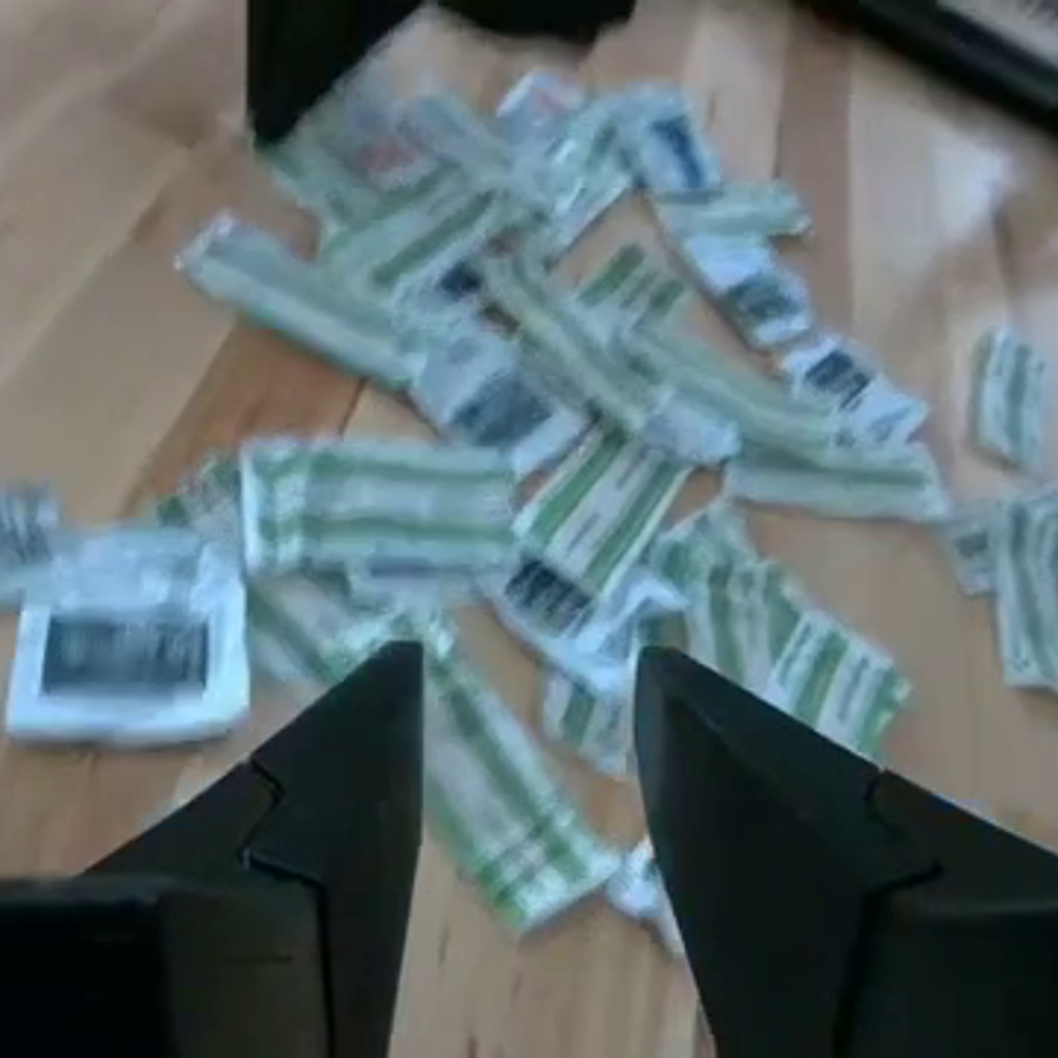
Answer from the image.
In the camera view, which way is the small packet at (833, 371) from the white packet at (127, 677): left or right? right
Compared with 0.02 m, is the white packet at (127, 677) narrower? no
In the image, does the small packet at (833, 371) appear up or down from the white packet at (127, 677)? up
Does sliding the small packet at (833, 371) across to the white packet at (127, 677) bring it closer to the camera or take it farther from the camera? closer
